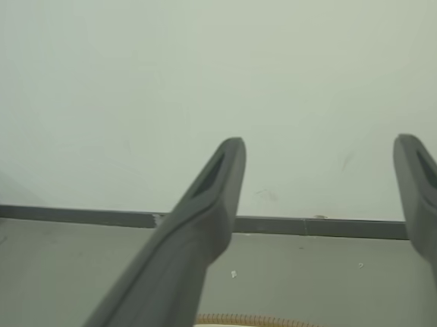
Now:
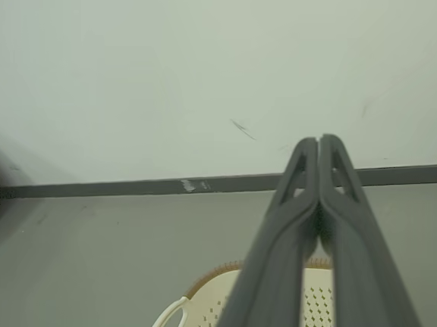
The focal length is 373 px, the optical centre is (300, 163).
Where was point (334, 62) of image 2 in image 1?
[318, 115]
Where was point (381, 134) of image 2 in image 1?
[360, 188]
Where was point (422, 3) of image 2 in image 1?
[407, 69]
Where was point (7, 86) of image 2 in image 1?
out of view
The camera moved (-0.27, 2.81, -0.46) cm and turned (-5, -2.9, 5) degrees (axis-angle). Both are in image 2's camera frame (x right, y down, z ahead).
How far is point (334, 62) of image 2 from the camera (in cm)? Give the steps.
Match in image 1: (318, 115)
Lens distortion: small
Corrected for the turn = (318, 115) rotated by (5, 2.9, -5) degrees = (332, 79)
Shift in y = 79 − 62 = 17 px
Pixels from centre = 79 − 163 = -84 px
Depth = (focal length × move down − pixels from centre × move ahead) / shift = (373 × 2.81 − (-84) × (-0.46)) / 17 = (1048.13 − 38.64) / 17 = 1009.49 / 17 = 59.4 cm
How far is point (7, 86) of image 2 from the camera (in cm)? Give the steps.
Match in image 1: out of view, so can't triangulate
Depth by eye ≈ 81.1 cm
